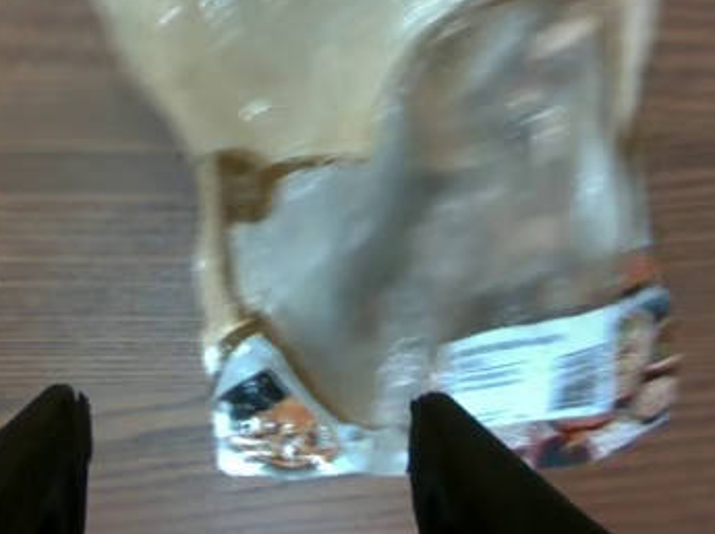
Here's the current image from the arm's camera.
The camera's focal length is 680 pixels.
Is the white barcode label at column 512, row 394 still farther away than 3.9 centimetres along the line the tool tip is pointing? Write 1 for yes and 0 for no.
1

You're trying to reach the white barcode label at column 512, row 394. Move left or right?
right

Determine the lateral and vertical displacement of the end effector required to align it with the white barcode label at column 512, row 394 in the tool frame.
right: 7.3 centimetres; down: 7.1 centimetres

